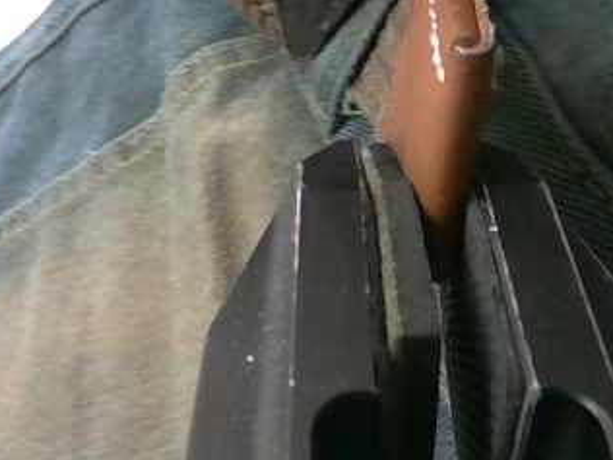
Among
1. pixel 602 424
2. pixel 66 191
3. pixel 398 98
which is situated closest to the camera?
pixel 602 424

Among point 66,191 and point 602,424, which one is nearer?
point 602,424

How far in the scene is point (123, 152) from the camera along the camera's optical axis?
209 mm

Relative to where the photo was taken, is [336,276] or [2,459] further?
[2,459]

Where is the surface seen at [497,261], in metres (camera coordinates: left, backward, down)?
(-0.017, -0.068, 0.003)

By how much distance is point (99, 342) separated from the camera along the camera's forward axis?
0.621 feet

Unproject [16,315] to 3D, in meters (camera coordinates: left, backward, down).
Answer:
(0.081, -0.219, 0.023)

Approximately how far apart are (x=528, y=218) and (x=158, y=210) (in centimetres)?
13.1

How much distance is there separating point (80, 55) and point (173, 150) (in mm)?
71

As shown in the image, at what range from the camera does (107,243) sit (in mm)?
201

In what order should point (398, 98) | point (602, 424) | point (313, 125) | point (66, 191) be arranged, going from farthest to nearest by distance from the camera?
point (66, 191) > point (313, 125) > point (398, 98) > point (602, 424)

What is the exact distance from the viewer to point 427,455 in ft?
0.223

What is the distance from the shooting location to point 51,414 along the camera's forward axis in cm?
18.9

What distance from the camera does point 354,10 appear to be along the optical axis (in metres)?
0.133

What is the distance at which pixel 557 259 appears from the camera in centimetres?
6.8

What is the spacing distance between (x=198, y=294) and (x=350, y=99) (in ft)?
0.198

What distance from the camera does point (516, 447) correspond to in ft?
0.203

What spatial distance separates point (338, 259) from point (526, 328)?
0.017 meters

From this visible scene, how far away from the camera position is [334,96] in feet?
0.439

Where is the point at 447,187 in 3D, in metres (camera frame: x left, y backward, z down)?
(-0.014, -0.074, -0.004)

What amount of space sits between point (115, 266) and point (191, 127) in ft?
0.131

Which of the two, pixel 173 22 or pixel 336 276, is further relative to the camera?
pixel 173 22

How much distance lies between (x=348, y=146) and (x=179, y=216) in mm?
104
